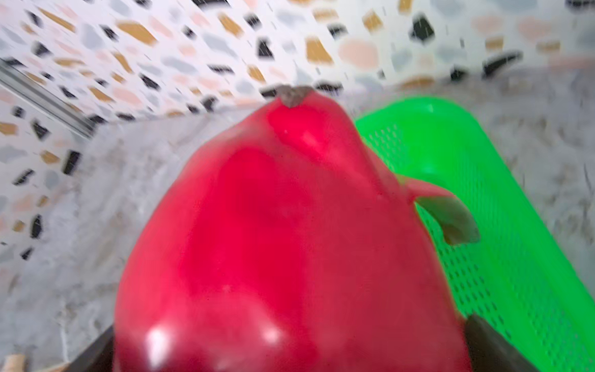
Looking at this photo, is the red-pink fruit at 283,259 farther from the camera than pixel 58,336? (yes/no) no
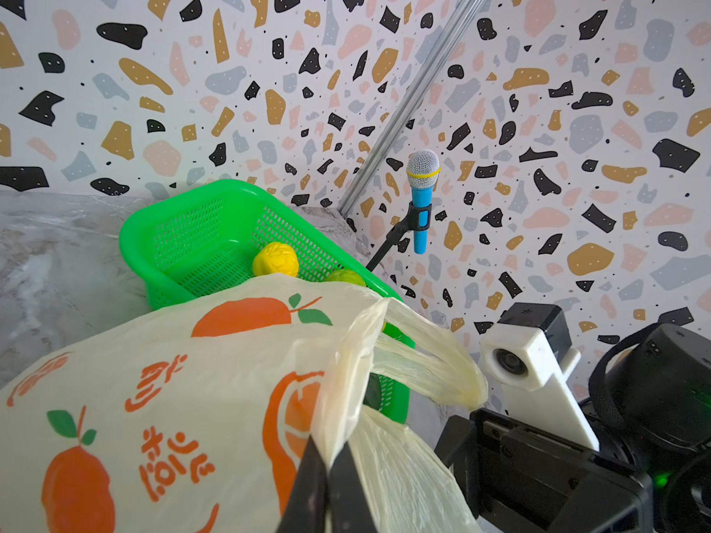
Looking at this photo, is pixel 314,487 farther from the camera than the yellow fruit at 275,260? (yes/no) no
